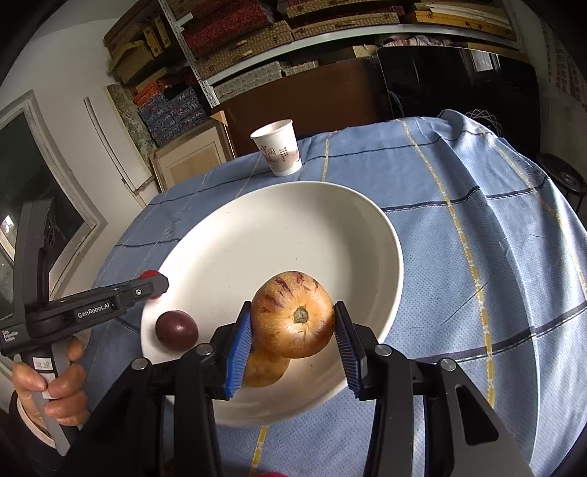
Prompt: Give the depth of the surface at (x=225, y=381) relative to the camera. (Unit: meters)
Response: 0.066 m

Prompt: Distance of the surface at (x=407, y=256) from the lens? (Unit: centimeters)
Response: 18.3 cm

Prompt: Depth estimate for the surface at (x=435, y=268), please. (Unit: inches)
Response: 6.4 in

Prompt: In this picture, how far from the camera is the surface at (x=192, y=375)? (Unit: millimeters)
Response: 62 mm

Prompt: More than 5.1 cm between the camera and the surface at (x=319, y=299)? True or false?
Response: true

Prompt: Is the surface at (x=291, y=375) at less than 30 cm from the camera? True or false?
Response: true

